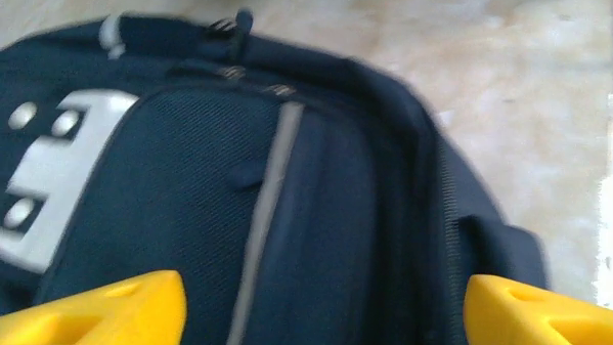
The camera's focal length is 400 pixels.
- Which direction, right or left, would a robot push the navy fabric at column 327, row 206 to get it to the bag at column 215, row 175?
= left
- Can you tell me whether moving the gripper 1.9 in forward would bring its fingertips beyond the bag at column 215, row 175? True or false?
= False.
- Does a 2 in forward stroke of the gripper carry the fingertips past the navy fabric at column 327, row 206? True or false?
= False.
